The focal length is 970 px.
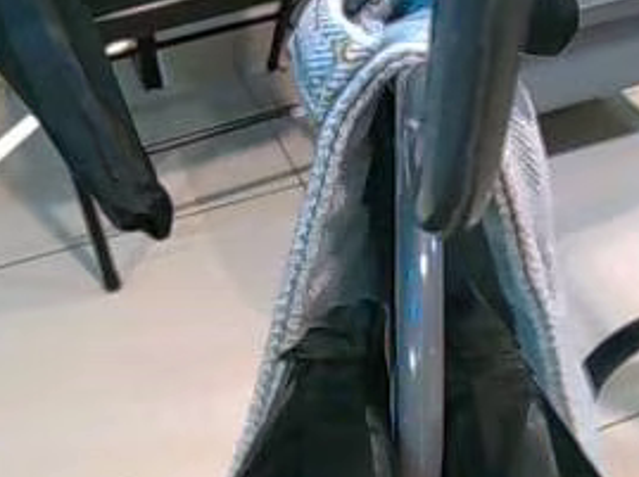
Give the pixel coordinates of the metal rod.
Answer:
(464, 17)

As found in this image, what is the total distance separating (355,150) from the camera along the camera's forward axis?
0.314 ft

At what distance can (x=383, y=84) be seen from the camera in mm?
93

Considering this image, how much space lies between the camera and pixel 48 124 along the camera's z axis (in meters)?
0.139

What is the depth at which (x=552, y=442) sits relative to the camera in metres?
0.074

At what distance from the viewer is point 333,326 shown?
8.3 centimetres

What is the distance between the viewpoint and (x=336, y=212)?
9.6 cm

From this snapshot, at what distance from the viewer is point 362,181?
3.81 inches

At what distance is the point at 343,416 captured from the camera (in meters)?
0.071
